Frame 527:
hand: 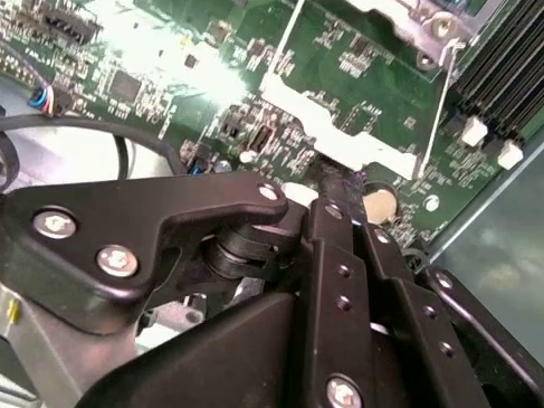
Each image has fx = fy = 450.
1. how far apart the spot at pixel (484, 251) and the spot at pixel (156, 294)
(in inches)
My estimate is 6.0 inches.
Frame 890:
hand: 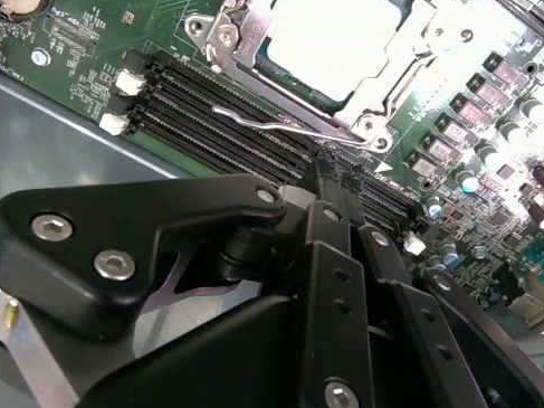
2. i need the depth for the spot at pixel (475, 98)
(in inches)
The depth is 7.4 inches.
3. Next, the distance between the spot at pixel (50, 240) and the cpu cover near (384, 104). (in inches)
The distance is about 6.0 inches.
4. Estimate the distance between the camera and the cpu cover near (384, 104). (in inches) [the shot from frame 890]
7.4 inches, roughly.
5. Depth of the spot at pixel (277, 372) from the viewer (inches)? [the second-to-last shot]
It's roughly 2.8 inches from the lens.
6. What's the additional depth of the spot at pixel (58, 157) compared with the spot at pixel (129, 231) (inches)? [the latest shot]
About 4.8 inches further away.
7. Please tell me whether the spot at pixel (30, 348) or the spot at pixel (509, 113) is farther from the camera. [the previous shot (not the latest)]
Farther: the spot at pixel (509, 113)
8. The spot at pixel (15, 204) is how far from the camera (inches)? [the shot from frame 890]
That's 2.9 inches.
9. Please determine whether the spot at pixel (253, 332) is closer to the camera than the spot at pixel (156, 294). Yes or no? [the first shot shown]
yes
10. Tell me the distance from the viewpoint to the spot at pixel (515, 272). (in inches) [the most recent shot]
The spot at pixel (515, 272) sits about 8.8 inches away.
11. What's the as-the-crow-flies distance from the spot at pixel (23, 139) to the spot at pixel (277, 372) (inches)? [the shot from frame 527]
~7.8 inches
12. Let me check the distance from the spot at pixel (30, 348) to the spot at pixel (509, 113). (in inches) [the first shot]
~7.4 inches
